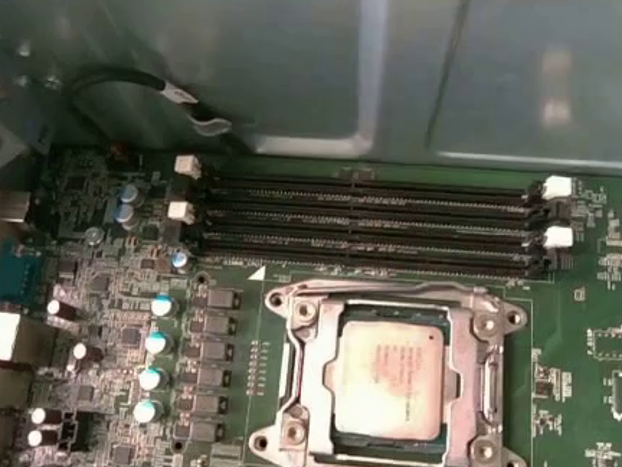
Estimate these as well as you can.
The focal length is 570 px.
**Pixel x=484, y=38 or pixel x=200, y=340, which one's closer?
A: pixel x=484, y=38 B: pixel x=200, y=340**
A

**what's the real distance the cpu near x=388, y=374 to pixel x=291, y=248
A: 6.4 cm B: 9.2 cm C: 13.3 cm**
A

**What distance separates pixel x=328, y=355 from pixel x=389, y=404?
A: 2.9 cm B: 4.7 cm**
A

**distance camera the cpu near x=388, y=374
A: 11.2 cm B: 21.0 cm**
B

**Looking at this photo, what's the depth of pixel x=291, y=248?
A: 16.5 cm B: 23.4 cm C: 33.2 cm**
B

